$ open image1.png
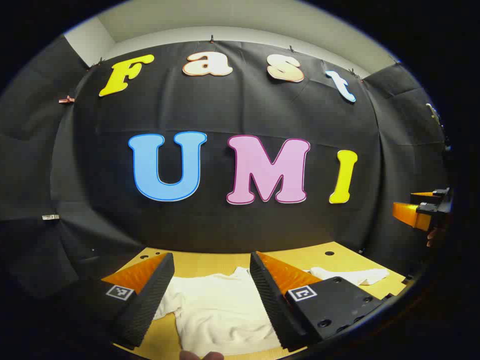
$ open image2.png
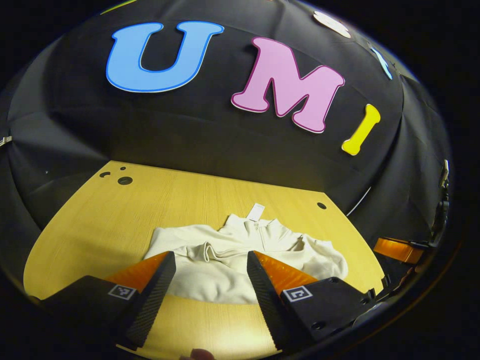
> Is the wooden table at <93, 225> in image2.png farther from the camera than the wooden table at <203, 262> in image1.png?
No.
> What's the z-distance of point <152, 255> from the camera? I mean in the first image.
60.2 centimeters.
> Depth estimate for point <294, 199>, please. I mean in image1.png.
68.4 centimeters.
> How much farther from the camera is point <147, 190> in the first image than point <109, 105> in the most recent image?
28.4 centimeters.
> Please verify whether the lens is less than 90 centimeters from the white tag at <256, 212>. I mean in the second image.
Yes.
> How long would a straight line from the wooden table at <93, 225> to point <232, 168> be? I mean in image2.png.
50.9 centimeters.
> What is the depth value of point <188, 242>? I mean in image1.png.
66.9 centimeters.
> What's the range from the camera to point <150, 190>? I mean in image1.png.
59.1 centimeters.
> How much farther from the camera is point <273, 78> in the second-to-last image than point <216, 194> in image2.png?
9.4 centimeters.
